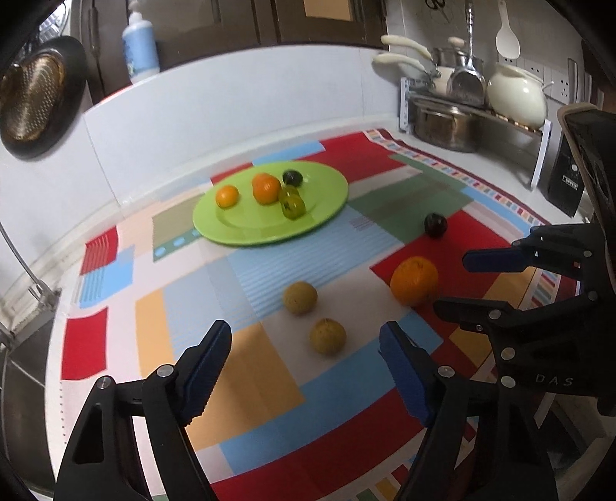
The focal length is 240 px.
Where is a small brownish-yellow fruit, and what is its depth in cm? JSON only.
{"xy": [328, 336], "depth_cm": 15.4}
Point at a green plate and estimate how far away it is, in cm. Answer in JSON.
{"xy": [249, 223], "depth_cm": 28.9}
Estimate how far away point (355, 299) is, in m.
0.197
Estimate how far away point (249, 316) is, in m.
0.197
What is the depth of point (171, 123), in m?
0.313
